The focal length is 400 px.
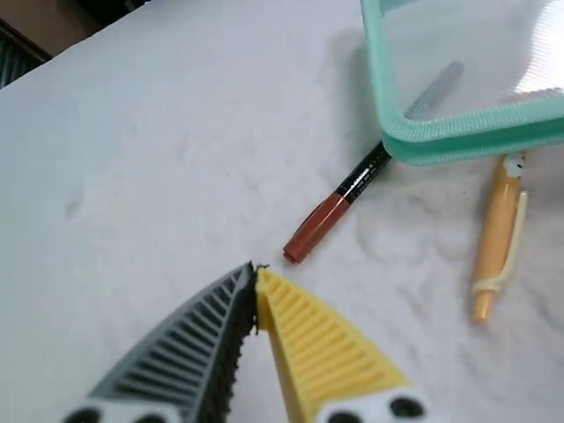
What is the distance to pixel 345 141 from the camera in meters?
0.223

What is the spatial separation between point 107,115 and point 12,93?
15.3 centimetres

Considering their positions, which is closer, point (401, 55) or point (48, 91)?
point (401, 55)

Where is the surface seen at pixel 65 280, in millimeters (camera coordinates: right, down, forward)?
(-131, 41, 241)

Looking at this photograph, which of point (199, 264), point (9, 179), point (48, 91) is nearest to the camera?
point (199, 264)

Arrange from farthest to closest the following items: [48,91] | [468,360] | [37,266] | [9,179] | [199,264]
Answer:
[48,91]
[9,179]
[37,266]
[199,264]
[468,360]

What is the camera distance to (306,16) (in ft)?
0.962

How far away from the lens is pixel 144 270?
226mm

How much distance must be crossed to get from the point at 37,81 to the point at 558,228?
43.7 cm

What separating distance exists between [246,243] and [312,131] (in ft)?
0.255

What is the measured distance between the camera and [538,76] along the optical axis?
0.661 ft

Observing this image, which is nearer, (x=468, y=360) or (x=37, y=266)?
(x=468, y=360)

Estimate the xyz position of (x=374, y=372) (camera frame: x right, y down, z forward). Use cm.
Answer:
(2.0, 3.4, 8.6)

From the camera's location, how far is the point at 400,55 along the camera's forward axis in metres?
0.241

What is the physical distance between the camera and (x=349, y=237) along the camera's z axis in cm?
19.2

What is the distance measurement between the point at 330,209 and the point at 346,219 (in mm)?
11

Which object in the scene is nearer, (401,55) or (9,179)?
(401,55)

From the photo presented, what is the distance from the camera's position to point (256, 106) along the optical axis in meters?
0.263

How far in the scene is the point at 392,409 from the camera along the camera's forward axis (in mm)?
77

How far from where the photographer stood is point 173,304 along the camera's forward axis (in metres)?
0.207

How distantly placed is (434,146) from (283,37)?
6.55 inches

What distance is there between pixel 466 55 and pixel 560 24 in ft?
0.162

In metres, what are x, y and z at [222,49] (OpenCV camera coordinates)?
(-0.046, -0.126, 0.309)
